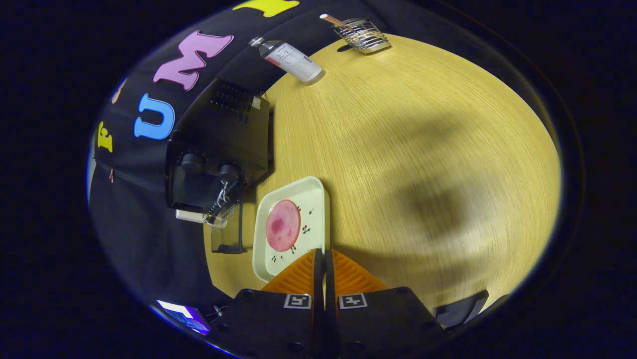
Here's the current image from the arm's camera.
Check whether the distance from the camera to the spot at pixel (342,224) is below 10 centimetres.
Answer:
no
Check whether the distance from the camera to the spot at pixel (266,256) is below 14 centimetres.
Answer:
no
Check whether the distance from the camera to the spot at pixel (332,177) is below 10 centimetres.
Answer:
no
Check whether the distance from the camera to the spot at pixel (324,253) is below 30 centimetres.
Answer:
yes
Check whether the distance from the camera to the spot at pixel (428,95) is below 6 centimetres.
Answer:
no
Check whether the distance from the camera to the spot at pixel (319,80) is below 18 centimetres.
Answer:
no
